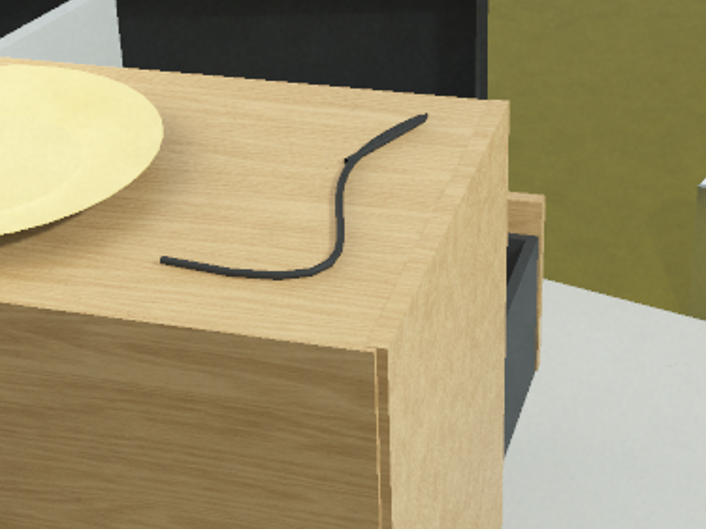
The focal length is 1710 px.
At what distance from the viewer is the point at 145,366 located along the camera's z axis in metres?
0.83

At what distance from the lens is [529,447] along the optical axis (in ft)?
5.14

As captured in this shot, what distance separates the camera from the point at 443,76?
254.2 centimetres

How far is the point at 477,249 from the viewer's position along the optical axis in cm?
96.8

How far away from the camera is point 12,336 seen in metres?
0.84

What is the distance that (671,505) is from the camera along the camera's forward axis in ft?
4.88

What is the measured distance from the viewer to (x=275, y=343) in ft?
2.62
